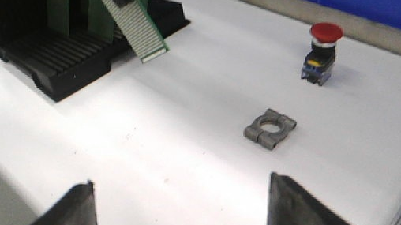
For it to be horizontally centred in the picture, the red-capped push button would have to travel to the left.
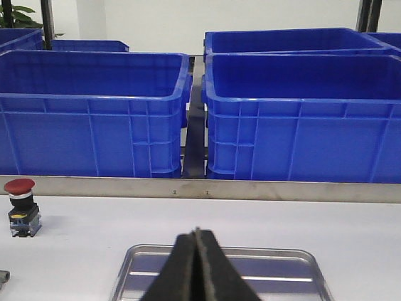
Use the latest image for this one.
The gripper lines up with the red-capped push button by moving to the left.
